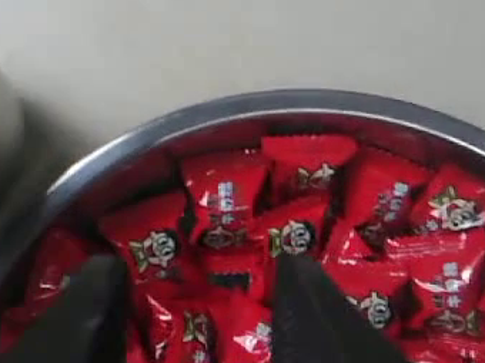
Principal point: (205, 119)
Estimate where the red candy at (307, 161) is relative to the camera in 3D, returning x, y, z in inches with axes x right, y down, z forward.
(1.2, 0.5, 8.5)
